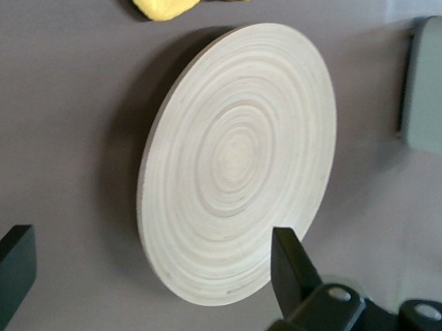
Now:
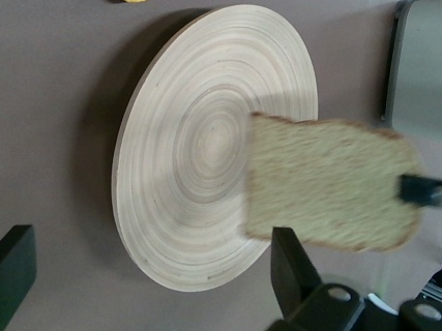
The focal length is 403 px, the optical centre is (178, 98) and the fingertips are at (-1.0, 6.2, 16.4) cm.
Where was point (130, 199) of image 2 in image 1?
[154, 212]
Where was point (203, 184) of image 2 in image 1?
[223, 199]
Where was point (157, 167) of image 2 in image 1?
[180, 181]
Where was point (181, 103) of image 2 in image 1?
[204, 118]
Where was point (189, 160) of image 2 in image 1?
[211, 175]
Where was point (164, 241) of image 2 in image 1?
[185, 255]
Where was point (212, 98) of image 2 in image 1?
[233, 114]
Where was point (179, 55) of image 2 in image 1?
[204, 71]
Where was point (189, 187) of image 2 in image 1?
[210, 201]
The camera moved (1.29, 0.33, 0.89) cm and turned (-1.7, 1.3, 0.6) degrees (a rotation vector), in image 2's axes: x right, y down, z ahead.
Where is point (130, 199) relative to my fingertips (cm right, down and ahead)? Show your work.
Same point in image 1: (154, 212)
Lens distortion: small
With the camera's turn undone = (154, 212) rotated by (1.7, -1.3, -0.6) degrees = (146, 200)
Parallax in x = 146 - 130 = 16 px
Pixels from centre = 146 - 178 = -32 px
Depth = (focal length * move right - pixels from centre * move ahead) / parallax = (403 * 1.29 - (-32) * 0.89) / 16 = (519.87 - (-28.48)) / 16 = 548.35 / 16 = 34.3 cm
Right of the camera = (x - centre x) * depth / focal length = (130 - 178) * 34.3 / 403 = -4.1 cm
Down from the camera = (y - centre y) * depth / focal length = (199 - 98) * 34.3 / 403 = 8.6 cm
Offset = (right, down, depth) - fingertips = (-4.1, 8.6, 34.3) - (-1.0, 6.2, 16.4) = (-3.1, 2.4, 17.9) cm
Between the fingers? no
